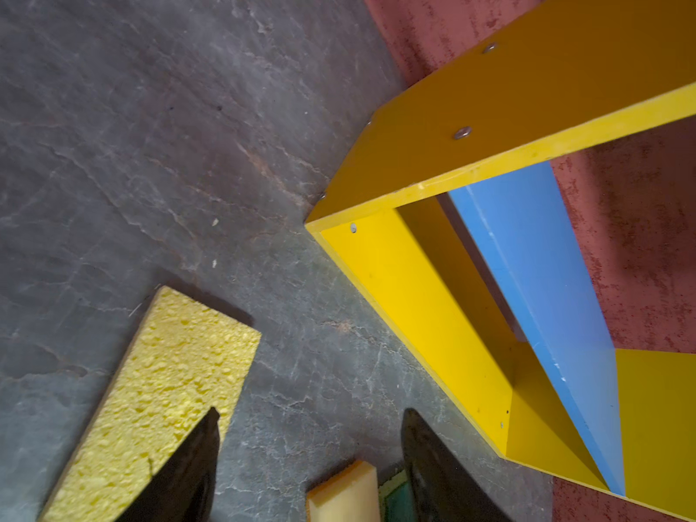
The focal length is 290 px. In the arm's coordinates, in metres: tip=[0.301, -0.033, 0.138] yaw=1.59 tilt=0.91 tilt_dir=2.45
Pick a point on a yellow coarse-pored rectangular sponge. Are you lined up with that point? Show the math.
Yellow coarse-pored rectangular sponge: pixel (184, 366)
Spot straight below the gripper: (187, 375)
Error right in the image ≈ -0.001 m
Error up in the image ≈ 0.005 m
Image right, in the arm's axes = (cos(yaw), sin(yaw)) = (cos(1.59), sin(1.59)) = (-0.019, 1.000)
Image up, in the arm's axes = (-sin(yaw), cos(yaw)) = (-1.000, -0.019)
Move = error right * image right + error up * image up = -0.001 * (-0.019, 1.000) + 0.005 * (-1.000, -0.019) = (-0.005, -0.001) m
New position = tip + move = (0.301, -0.033) + (-0.005, -0.001) = (0.296, -0.034) m
Distance to move = sqrt((-0.005)^2 + (-0.001)^2) = 0.005 m
Lined up (within 0.02 m)? 0.005 < 0.02, so yes
